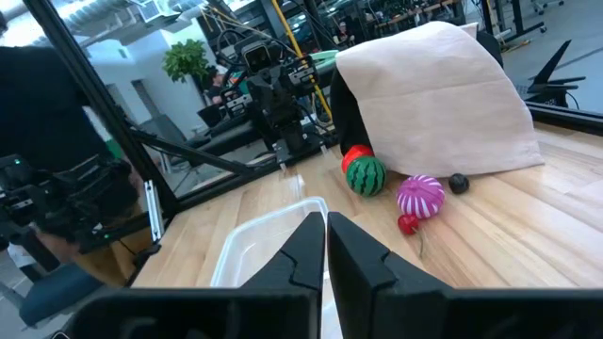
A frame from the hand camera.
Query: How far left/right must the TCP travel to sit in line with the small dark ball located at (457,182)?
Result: 18.9 cm right
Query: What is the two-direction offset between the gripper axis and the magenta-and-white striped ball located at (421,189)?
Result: 13.4 cm right / 9.3 cm down
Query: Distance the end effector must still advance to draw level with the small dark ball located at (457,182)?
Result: 26.6 cm
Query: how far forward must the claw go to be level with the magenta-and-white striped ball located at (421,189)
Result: 24.0 cm
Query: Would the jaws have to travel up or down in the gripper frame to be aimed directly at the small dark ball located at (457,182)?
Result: down
